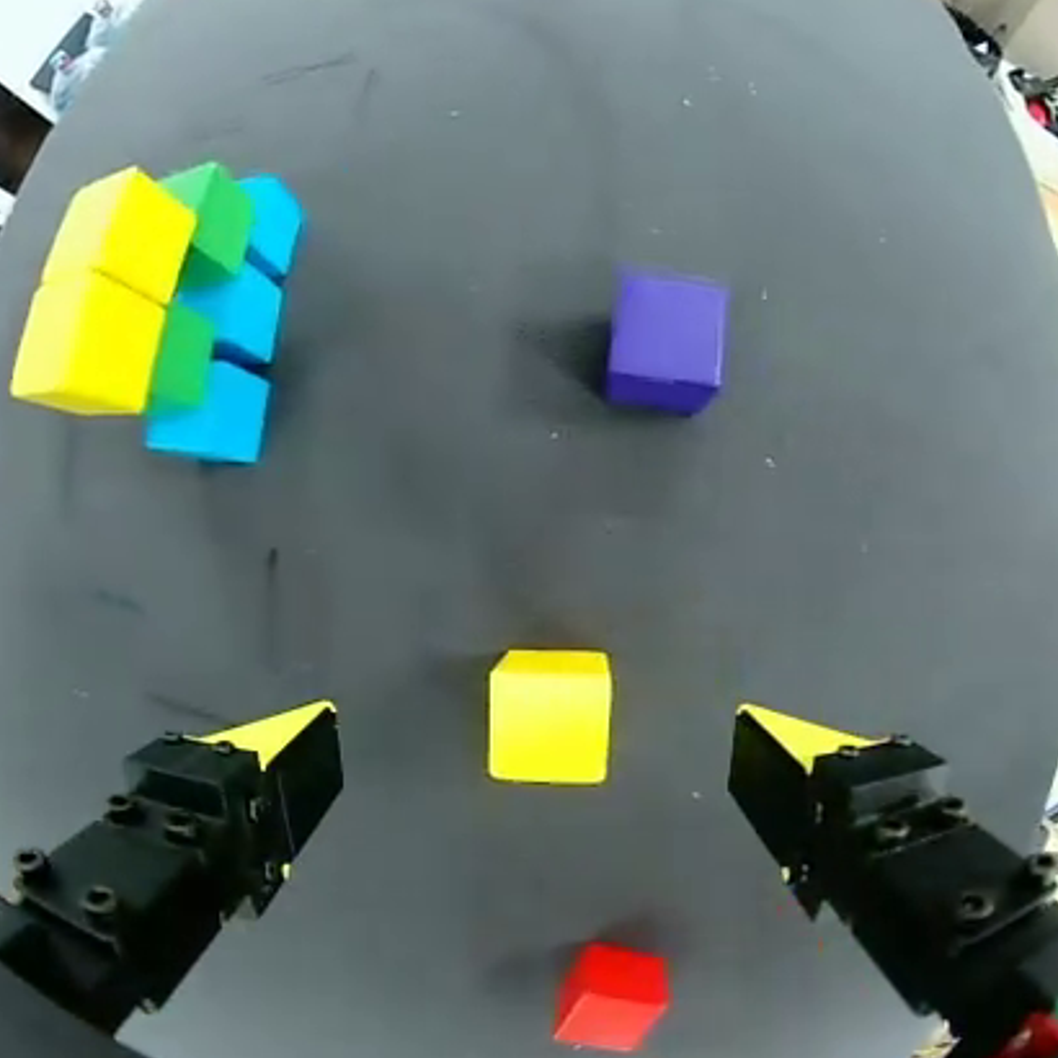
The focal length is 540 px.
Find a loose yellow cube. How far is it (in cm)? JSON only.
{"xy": [548, 716], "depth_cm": 12.7}
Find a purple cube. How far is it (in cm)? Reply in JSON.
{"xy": [664, 341], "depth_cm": 13.2}
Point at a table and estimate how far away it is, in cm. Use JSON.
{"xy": [460, 532], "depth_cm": 16.4}
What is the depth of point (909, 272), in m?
0.154
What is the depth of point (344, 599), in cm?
16.6
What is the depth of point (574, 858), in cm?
15.2
